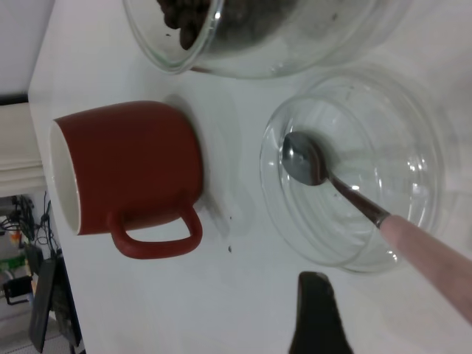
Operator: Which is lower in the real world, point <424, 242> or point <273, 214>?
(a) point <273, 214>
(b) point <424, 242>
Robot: (a)
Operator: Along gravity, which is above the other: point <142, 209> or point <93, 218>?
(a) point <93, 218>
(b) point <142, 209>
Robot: (a)
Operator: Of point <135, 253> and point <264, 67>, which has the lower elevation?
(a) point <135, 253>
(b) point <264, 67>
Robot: (b)
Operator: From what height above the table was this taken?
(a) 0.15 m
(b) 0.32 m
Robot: (a)
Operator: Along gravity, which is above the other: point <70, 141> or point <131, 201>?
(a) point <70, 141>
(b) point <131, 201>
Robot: (a)
